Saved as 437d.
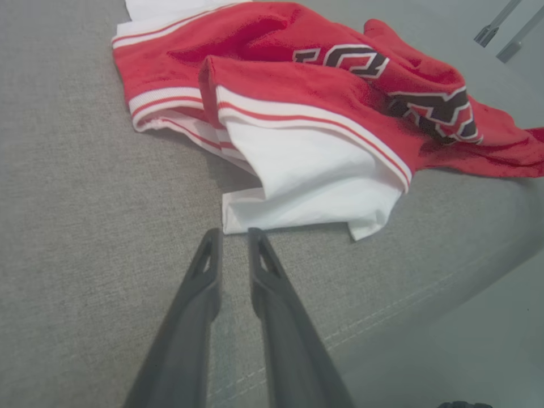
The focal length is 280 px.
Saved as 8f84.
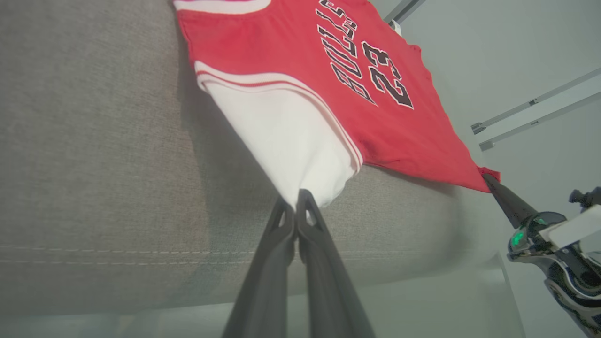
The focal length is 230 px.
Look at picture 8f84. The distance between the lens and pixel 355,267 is 21.4 cm.
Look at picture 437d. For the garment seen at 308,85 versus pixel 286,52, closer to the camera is the garment seen at 308,85.
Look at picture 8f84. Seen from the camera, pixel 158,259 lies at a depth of 12.5 cm.
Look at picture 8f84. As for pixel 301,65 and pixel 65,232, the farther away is pixel 301,65.
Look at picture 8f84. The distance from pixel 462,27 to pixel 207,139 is 106.2 cm.
